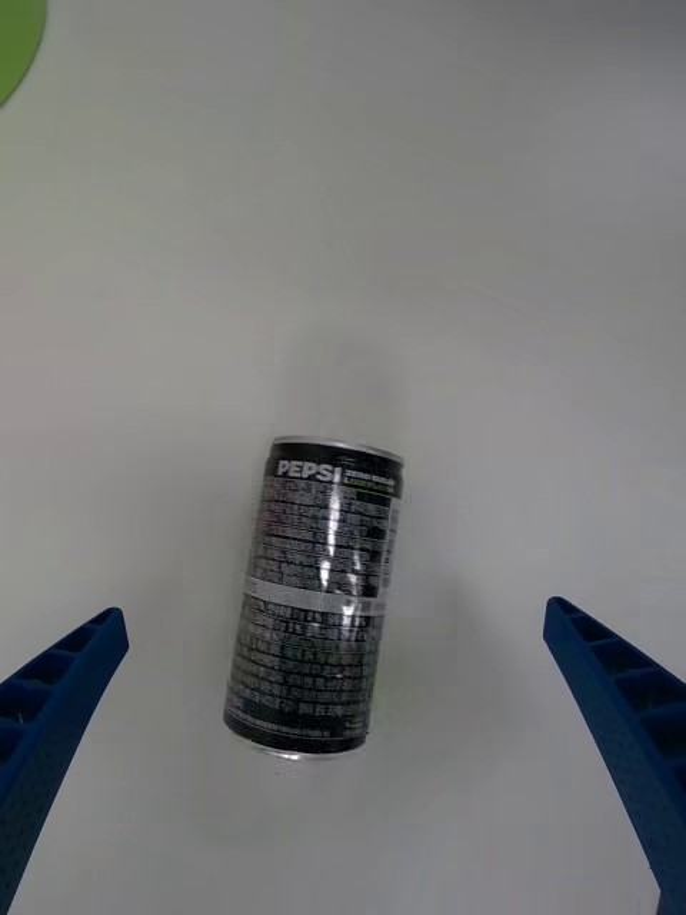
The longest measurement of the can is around 0.103 m.
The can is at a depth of 0.185 m.
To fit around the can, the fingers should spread 0.050 m.
